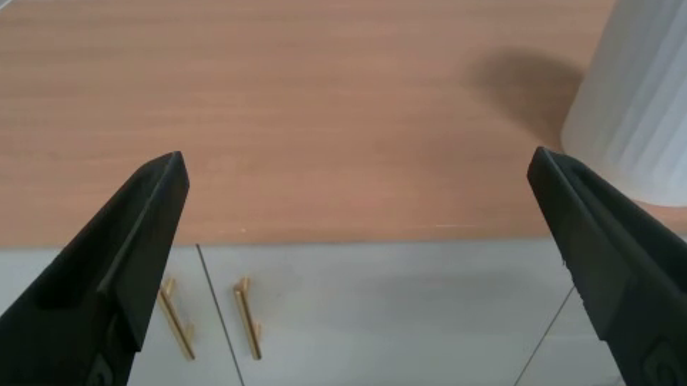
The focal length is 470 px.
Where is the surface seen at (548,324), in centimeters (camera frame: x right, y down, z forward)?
(25.1, 16.1, 58.4)

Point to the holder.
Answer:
(677, 66)

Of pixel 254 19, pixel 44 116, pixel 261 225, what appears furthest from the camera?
pixel 254 19

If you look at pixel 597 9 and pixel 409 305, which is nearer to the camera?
pixel 409 305

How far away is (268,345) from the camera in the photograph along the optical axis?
605mm

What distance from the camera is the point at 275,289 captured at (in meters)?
0.49

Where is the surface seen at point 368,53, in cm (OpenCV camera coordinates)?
(3.4, -19.6, 65.0)

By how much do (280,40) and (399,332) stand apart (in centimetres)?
43.8

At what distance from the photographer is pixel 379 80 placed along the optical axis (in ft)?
1.97

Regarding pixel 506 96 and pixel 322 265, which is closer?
pixel 322 265

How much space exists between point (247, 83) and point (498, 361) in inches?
20.56

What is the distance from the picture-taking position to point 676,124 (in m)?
0.38

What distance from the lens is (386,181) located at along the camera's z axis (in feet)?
1.54

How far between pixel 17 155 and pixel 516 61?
62.6 cm

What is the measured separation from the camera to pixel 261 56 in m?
0.65

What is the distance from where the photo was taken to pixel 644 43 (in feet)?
1.20

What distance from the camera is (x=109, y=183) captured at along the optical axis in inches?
18.42

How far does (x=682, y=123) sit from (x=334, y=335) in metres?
0.42
